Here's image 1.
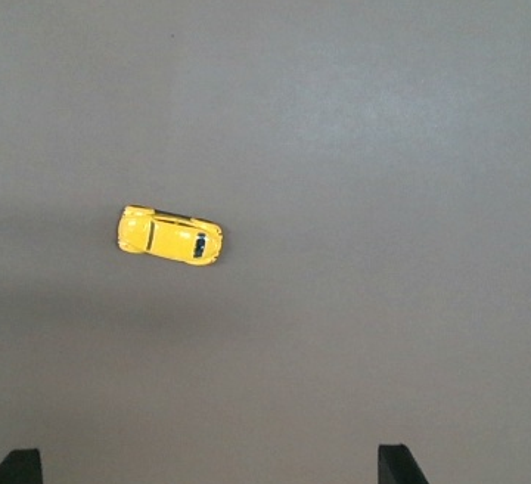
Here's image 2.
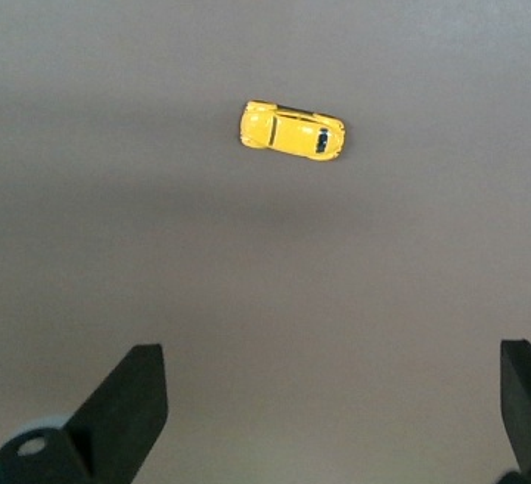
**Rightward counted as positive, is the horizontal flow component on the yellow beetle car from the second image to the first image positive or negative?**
negative

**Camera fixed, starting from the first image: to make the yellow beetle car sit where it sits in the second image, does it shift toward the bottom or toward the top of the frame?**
toward the top

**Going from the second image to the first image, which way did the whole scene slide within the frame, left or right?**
left

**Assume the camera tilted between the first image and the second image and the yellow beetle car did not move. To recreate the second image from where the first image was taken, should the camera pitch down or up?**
down

